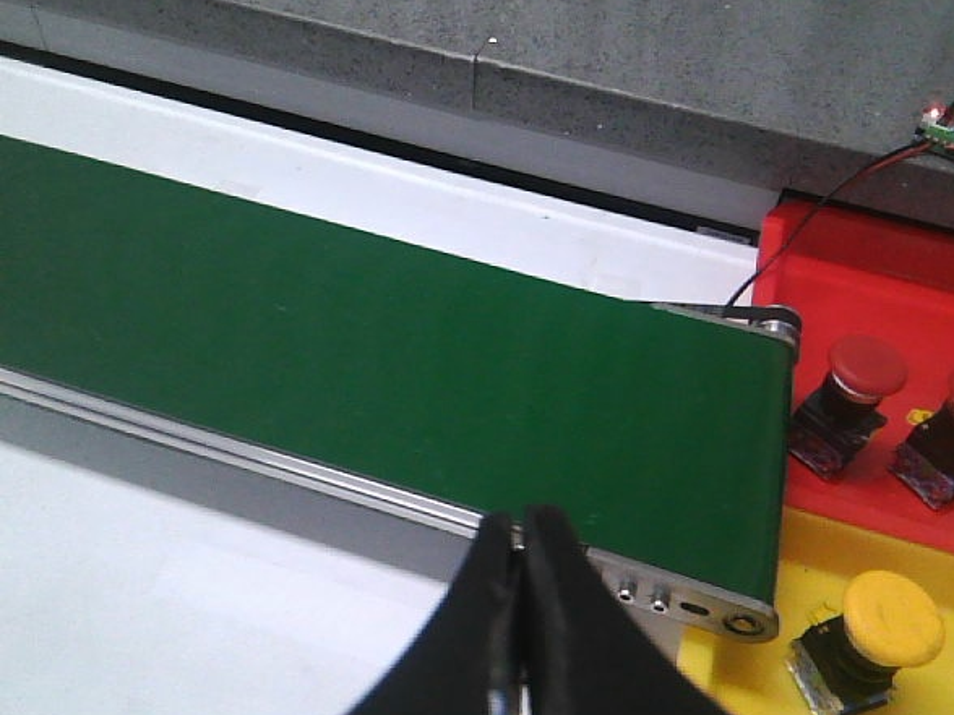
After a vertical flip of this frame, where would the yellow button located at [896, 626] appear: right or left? right
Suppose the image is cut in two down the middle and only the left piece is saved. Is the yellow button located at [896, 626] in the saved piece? no
